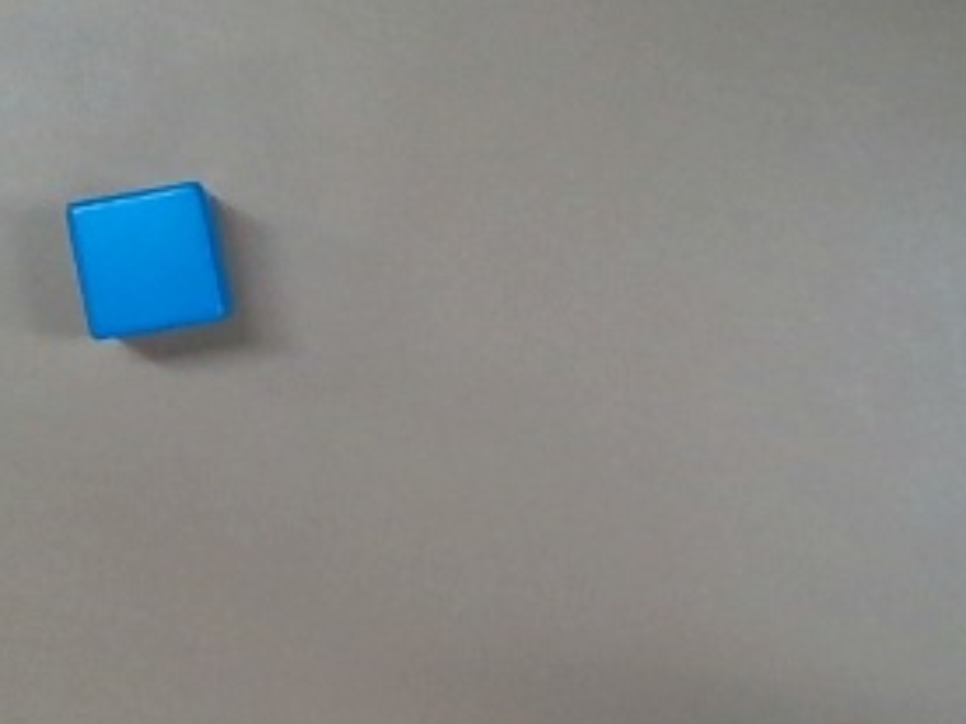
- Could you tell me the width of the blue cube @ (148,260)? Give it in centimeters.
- 5.6 cm
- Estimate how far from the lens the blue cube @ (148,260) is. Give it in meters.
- 0.487 m
